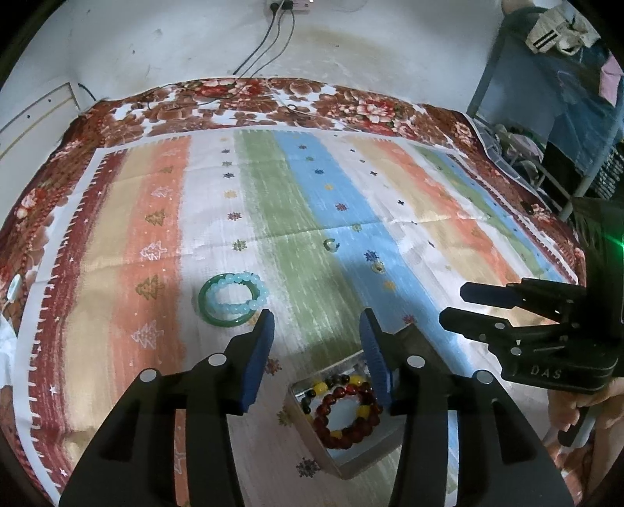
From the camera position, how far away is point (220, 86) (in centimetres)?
71.5

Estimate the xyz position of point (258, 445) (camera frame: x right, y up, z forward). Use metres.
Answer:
(-0.055, -0.177, 0.170)

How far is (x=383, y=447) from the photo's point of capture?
0.599ft

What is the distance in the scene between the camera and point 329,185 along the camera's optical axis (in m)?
0.469

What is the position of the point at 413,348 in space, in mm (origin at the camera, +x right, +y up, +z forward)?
(102, -96, 225)

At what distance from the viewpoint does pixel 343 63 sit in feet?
2.665

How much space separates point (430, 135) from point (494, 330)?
1088 millimetres

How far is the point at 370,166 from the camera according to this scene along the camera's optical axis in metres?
0.566

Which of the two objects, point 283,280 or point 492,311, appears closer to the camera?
point 283,280

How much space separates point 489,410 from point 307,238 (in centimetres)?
33.0

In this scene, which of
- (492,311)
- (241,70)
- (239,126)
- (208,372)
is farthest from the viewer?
(241,70)

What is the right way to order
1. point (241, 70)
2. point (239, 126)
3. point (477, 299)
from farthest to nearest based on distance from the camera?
point (241, 70) > point (239, 126) > point (477, 299)

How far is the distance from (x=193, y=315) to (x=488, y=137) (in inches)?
62.44

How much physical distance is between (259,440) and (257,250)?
0.795 ft

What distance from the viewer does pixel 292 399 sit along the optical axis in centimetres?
16.3

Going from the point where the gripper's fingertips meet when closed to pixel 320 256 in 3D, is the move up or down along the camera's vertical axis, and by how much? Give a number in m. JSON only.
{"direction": "up", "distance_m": 0.037}

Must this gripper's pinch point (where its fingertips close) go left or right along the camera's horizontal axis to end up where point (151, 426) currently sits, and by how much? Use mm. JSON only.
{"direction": "left", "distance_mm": 48}

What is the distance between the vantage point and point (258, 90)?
2.473 ft

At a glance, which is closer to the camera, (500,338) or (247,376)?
(247,376)

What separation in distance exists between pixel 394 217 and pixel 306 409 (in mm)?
368

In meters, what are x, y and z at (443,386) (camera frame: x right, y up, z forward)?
(0.042, -0.043, 0.063)

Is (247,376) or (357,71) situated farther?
(357,71)

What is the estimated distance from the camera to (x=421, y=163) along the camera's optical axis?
68.2 centimetres

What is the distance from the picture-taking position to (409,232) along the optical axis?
0.423 metres

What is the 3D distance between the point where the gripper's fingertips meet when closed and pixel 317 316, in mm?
157

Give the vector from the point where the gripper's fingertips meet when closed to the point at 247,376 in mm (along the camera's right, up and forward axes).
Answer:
(-24, -7, -56)

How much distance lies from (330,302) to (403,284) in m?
0.122
